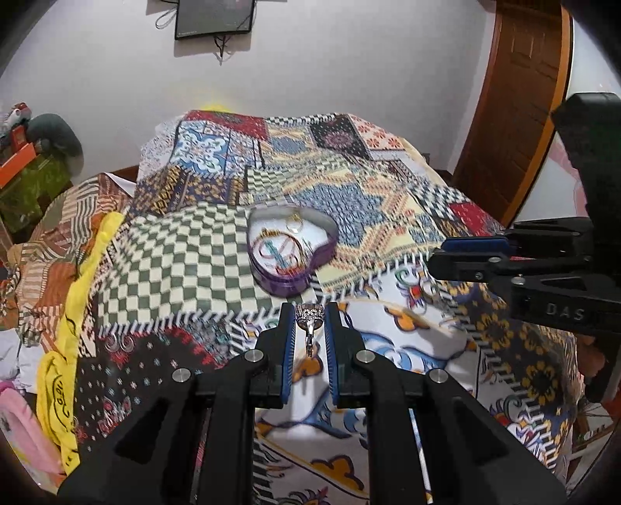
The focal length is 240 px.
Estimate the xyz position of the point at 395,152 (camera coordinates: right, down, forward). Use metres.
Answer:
(0.254, -0.296, 0.650)

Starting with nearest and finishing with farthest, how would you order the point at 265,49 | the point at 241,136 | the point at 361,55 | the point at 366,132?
the point at 241,136 → the point at 366,132 → the point at 265,49 → the point at 361,55

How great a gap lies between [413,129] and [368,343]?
6.319 ft

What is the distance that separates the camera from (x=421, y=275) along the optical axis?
0.702ft

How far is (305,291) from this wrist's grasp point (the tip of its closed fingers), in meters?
0.11

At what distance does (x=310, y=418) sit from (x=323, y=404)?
0.01 metres

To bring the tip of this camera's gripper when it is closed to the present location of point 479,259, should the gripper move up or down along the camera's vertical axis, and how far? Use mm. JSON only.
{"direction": "up", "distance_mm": 29}

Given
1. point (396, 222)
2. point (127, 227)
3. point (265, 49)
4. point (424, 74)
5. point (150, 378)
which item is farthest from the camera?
point (424, 74)

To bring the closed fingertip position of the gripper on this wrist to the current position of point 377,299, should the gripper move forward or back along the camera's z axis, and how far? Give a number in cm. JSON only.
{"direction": "forward", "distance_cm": 7.1}

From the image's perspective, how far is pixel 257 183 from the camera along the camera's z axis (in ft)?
1.43

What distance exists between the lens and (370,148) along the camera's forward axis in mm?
649

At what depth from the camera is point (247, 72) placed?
101.0 centimetres

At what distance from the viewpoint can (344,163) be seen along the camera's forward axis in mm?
421

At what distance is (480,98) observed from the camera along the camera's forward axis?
137.0 cm

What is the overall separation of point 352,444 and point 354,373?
92 millimetres

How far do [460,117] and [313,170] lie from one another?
2086 mm

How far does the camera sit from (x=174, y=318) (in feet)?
0.63

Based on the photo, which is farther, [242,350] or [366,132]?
[366,132]

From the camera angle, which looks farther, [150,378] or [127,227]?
[127,227]

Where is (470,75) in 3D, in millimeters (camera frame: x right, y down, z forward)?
(1381, -1513, 1290)

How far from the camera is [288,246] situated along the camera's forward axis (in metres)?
0.25

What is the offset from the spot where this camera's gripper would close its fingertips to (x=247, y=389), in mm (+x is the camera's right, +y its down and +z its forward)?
(-20, 9, -67)

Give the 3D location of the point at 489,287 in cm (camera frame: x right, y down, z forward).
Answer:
(9.7, 2.0, 10.2)

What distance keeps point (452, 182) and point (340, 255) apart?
226.0 centimetres

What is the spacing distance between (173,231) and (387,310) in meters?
0.25

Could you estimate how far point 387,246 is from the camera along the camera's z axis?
0.26m

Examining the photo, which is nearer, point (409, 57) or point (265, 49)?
point (265, 49)
